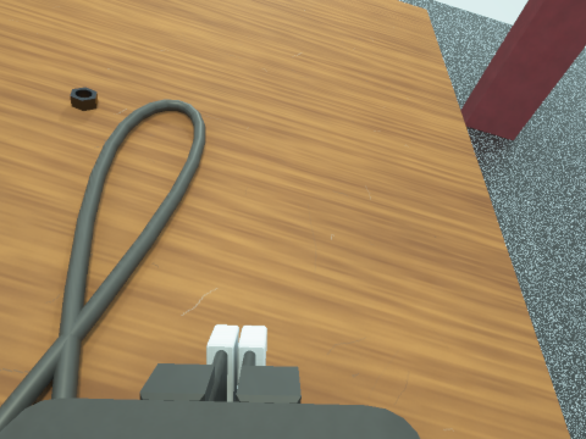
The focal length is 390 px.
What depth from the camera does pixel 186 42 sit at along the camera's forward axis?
307 millimetres

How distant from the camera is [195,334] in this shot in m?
0.140

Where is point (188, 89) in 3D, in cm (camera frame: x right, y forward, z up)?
(-6.9, 25.8, 8.6)

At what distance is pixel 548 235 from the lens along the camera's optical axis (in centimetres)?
156.1

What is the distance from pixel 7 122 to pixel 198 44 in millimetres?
163

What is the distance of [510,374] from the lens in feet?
0.535

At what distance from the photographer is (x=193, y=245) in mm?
168

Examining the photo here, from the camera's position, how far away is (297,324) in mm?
154

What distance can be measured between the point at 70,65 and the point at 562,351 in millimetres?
1382

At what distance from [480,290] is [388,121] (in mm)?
150

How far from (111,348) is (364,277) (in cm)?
10.8

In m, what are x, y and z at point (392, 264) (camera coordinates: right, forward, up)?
(0.048, 0.191, -0.022)

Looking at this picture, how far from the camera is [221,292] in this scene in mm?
156

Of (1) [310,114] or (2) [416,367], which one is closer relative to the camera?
(2) [416,367]

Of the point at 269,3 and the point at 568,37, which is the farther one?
the point at 568,37

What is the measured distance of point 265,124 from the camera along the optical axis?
0.821ft
